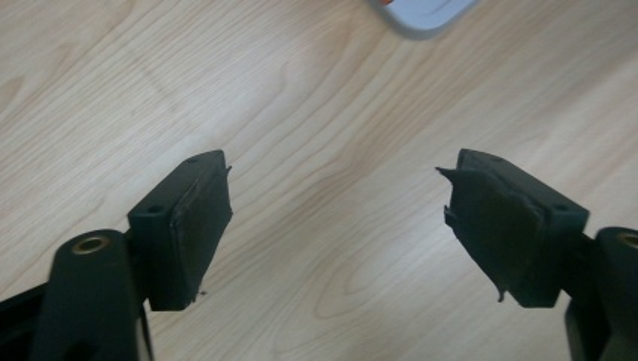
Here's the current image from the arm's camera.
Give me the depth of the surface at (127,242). roughly 72 mm
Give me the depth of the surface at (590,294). roughly 66 mm
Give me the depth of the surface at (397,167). roughly 196 mm
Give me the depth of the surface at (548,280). roughly 74 mm
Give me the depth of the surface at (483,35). roughly 207 mm
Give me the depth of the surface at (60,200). roughly 193 mm
